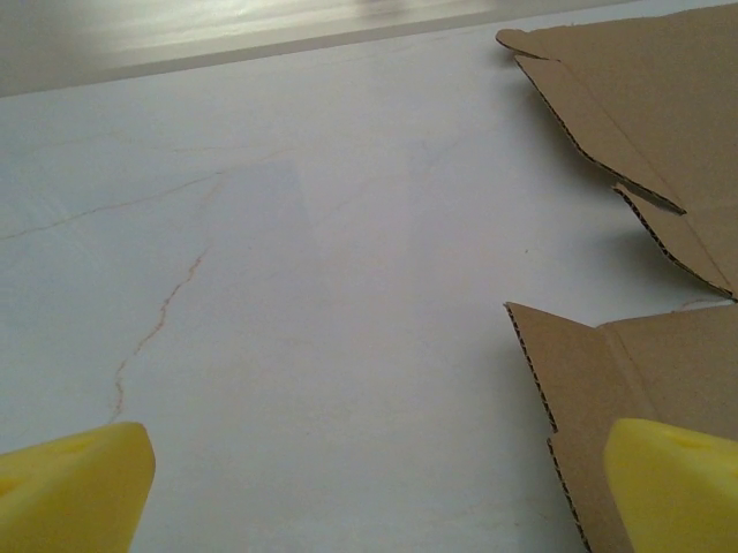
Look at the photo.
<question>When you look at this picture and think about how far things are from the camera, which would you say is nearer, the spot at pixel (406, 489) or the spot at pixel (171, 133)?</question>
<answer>the spot at pixel (406, 489)</answer>
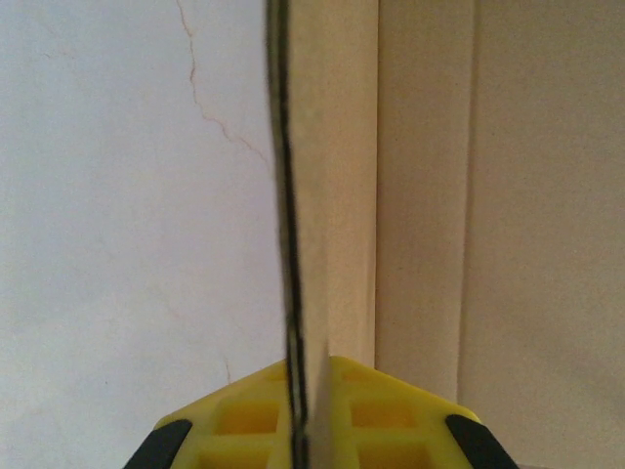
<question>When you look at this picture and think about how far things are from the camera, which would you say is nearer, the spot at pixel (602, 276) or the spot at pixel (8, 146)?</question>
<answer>the spot at pixel (602, 276)</answer>
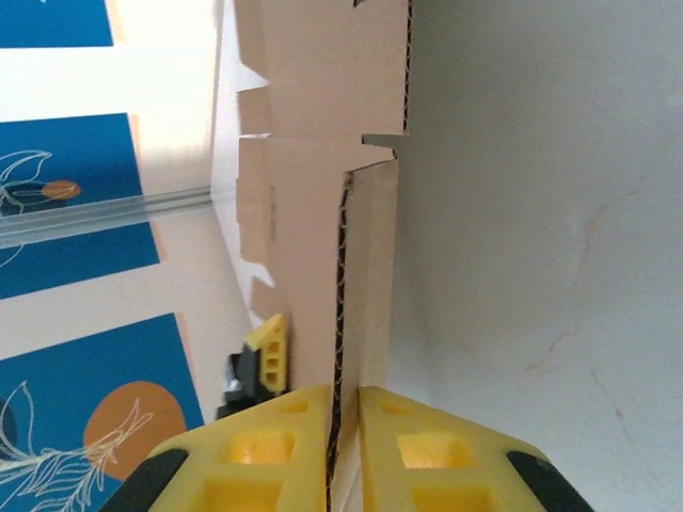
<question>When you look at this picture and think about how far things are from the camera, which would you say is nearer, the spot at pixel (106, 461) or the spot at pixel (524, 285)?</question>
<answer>the spot at pixel (524, 285)</answer>
